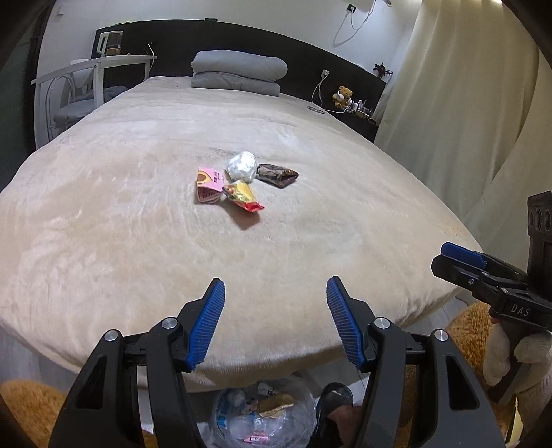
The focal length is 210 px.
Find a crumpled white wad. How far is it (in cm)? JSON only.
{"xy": [243, 165], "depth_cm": 33.1}
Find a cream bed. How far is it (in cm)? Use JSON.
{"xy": [138, 241], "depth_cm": 21.1}
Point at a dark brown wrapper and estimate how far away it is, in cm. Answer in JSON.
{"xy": [277, 175], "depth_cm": 34.7}
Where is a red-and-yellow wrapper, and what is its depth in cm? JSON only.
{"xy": [243, 196], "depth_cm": 27.7}
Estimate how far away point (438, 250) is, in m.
0.42
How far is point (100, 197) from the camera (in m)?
0.23
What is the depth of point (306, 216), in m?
0.33
